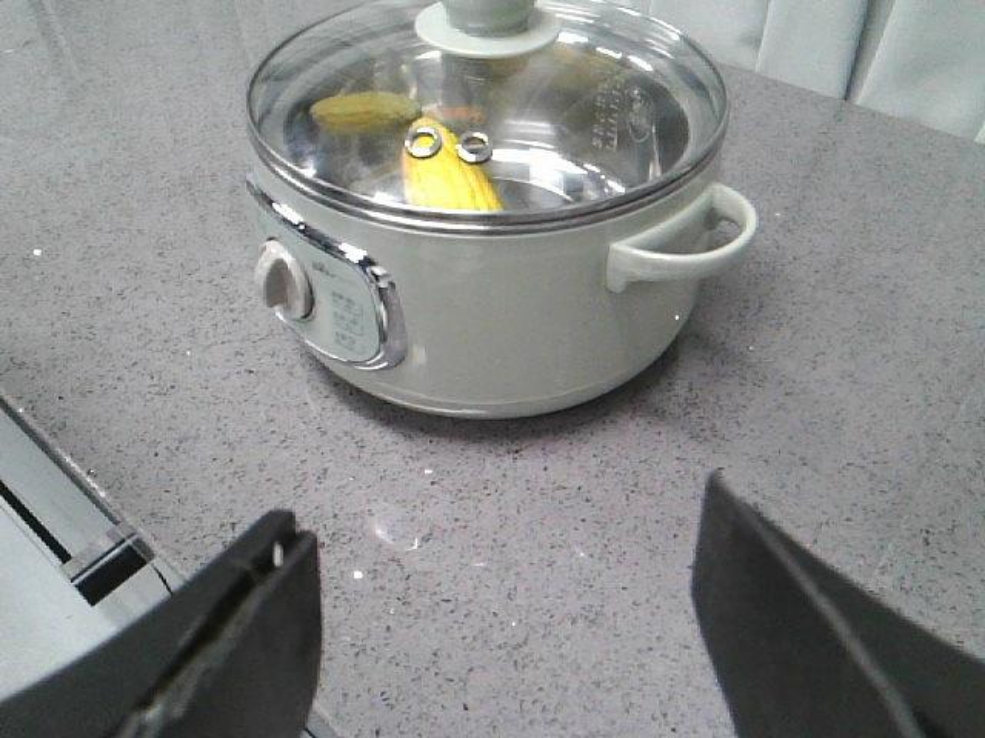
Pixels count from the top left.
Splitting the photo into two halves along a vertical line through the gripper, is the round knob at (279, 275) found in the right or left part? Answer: left
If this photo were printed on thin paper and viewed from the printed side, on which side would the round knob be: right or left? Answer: left
